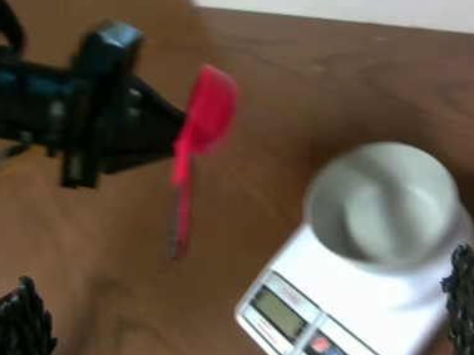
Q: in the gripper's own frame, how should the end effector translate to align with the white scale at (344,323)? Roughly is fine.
4 inches to the right; 8 inches down
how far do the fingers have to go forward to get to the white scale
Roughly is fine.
7 inches
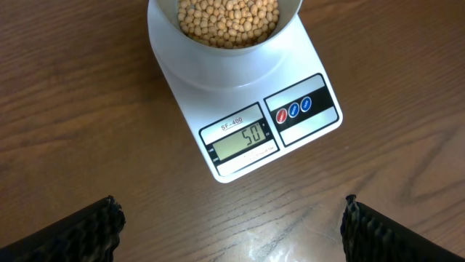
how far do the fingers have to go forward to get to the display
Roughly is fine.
6 inches
